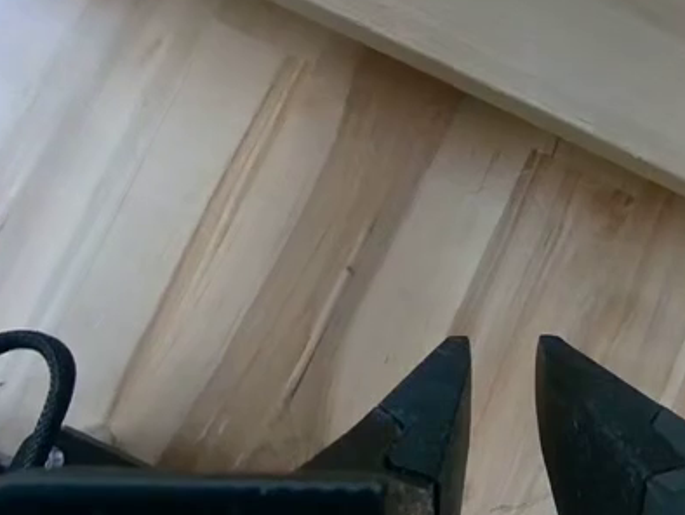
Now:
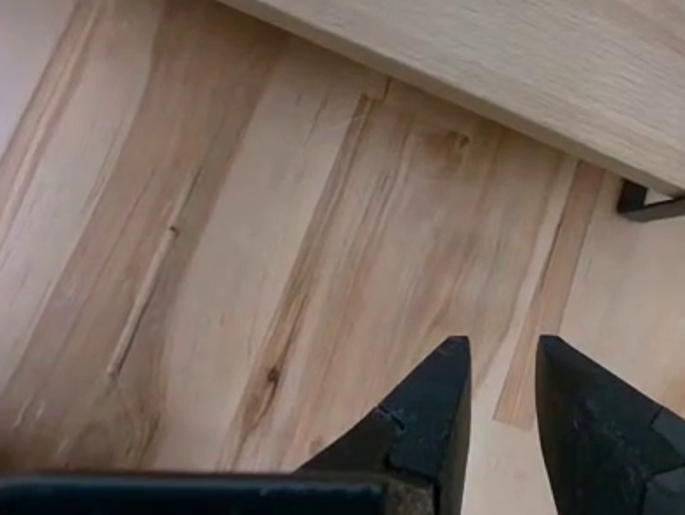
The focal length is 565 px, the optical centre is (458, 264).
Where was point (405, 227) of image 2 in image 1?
[566, 282]
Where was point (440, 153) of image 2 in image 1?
[605, 211]
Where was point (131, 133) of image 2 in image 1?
[320, 178]
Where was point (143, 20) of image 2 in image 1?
[339, 75]
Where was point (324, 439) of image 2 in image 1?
[472, 485]
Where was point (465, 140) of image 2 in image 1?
[629, 199]
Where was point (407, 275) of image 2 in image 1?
[564, 331]
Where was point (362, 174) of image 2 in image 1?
[527, 228]
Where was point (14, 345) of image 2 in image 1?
[206, 364]
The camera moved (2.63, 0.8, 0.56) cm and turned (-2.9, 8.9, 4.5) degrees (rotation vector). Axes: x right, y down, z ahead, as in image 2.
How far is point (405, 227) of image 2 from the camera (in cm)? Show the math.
Same point in image 1: (566, 282)
Lens distortion: small
Without the rotation = (566, 282) rotated by (2.9, -8.9, -4.5) degrees = (477, 248)
Parallax in x = 477 - 405 = 72 px
Pixels from centre = 477 - 458 = 19 px
Depth = (focal length * move right - pixels from centre * move ahead) / parallax = (565 * 2.63 - 19 * 0.56) / 72 = (1485.95 - 10.64) / 72 = 1475.31 / 72 = 20.5 cm
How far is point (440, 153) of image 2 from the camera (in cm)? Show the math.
Same point in image 1: (605, 211)
Lens distortion: small
Without the rotation = (605, 211) rotated by (2.9, -8.9, -4.5) degrees = (509, 176)
Parallax in x = 509 - 440 = 69 px
Pixels from centre = 509 - 458 = 51 px
Depth = (focal length * move right - pixels from centre * move ahead) / parallax = (565 * 2.63 - 51 * 0.56) / 69 = (1485.95 - 28.56) / 69 = 1457.39 / 69 = 21.1 cm
